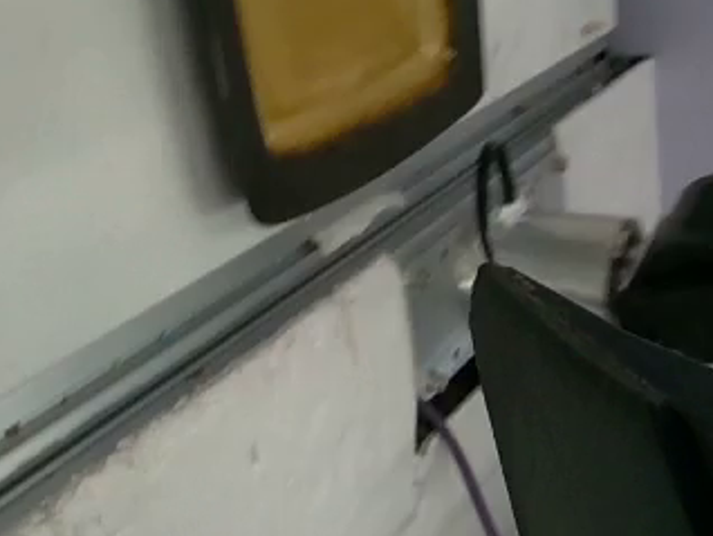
real distance the spot at pixel (682, 333) to the spot at pixel (353, 476): 166 mm
shallower of the spot at pixel (279, 505) and the spot at pixel (171, 492): the spot at pixel (171, 492)
the spot at pixel (353, 476) camera distance: 435 mm
nearest to cam (the spot at pixel (93, 52)|the spot at pixel (507, 532)): the spot at pixel (93, 52)
the spot at pixel (682, 333) depth (from camera): 423 mm
range to the spot at pixel (561, 169): 601 mm
the spot at pixel (507, 532) to the spot at pixel (279, 505) straight line: 249 mm
